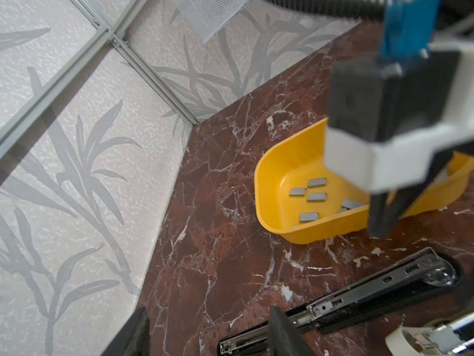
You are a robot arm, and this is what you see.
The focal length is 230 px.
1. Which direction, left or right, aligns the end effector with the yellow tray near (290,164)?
right
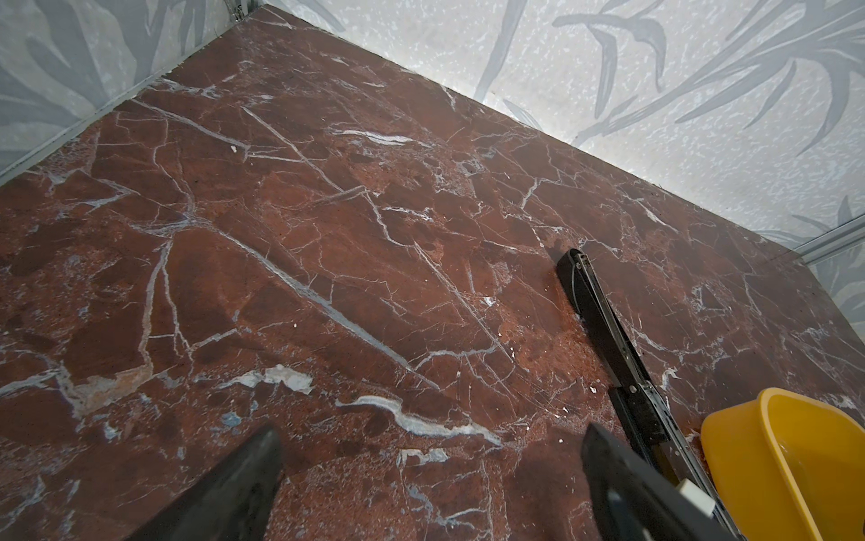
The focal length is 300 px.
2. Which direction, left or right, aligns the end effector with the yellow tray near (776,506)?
right
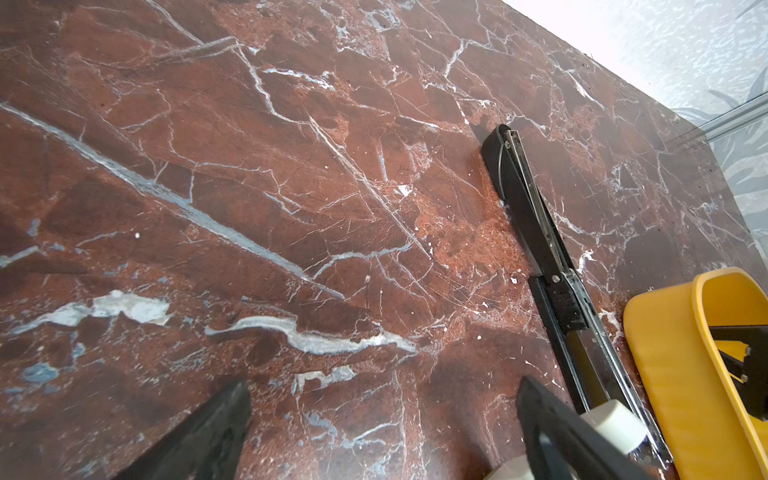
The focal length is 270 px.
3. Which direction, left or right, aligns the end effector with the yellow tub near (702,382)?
right
